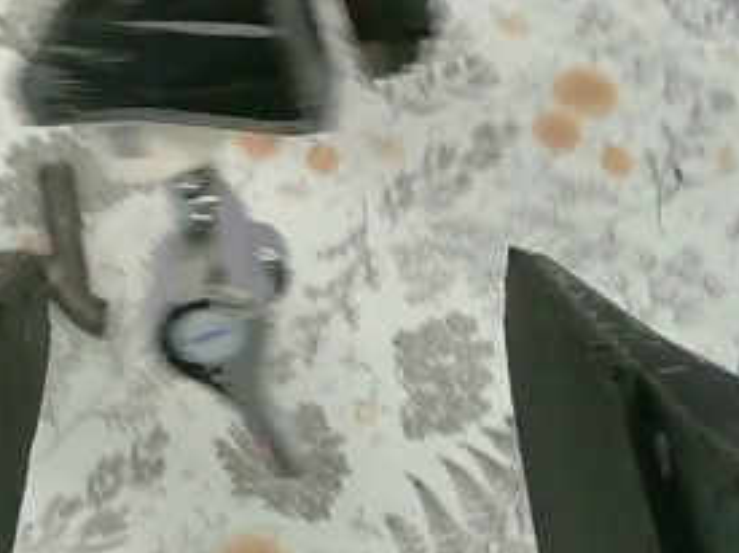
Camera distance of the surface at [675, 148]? 63.9 cm
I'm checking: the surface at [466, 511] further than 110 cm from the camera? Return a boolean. false
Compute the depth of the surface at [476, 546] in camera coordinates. 49.6 cm
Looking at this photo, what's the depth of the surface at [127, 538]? 47.5 cm
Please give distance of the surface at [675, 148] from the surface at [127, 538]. 38.5 cm
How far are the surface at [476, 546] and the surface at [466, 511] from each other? 1.6 cm
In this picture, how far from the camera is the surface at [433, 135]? 62.0 cm
